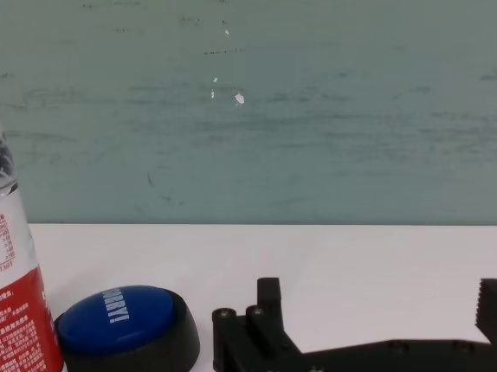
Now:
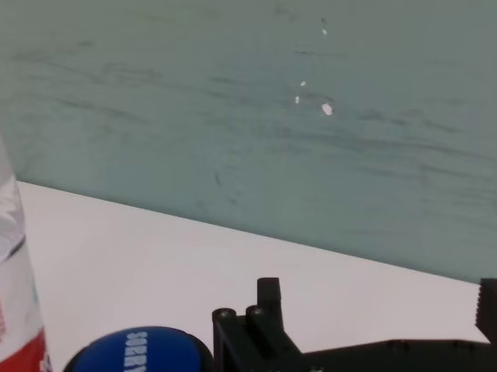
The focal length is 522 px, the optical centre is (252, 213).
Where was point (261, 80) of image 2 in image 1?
[177, 82]
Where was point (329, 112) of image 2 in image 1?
[242, 101]
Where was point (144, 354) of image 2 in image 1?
[122, 299]
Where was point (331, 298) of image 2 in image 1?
[271, 256]
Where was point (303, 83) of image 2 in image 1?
[215, 79]
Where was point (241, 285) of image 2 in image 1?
[190, 262]
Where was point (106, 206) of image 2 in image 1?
[43, 227]
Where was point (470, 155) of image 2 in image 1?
[362, 117]
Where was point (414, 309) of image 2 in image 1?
[342, 250]
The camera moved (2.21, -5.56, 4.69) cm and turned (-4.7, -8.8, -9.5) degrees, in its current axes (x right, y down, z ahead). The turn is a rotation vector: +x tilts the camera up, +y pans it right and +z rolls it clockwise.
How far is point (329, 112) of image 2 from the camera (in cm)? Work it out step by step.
Same point in image 1: (242, 101)
Lens distortion: small
Without the rotation = (242, 101) rotated by (4.7, 8.8, 9.5) degrees = (346, 60)
Parallax in y = 60 − 112 = -52 px
Pixels from centre = 60 − 213 = -153 px
Depth = (focal length × move down − pixels from centre × move ahead) / parallax = (522 × (-5.56) − (-153) × 4.69) / (-52) = (-2902.32 − (-717.57)) / (-52) = -2184.75 / (-52) = 42.0 cm
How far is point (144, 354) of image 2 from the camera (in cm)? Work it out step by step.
Same point in image 1: (122, 299)
Lens distortion: small
Without the rotation = (122, 299) rotated by (4.7, 8.8, 9.5) degrees = (197, 239)
Parallax in y = 239 − 354 = -115 px
Pixels from centre = 239 − 213 = 26 px
Depth = (focal length × move down − pixels from centre × move ahead) / parallax = (522 × (-5.56) − 26 × 4.69) / (-115) = (-2902.32 − 121.94) / (-115) = -3024.26 / (-115) = 26.3 cm
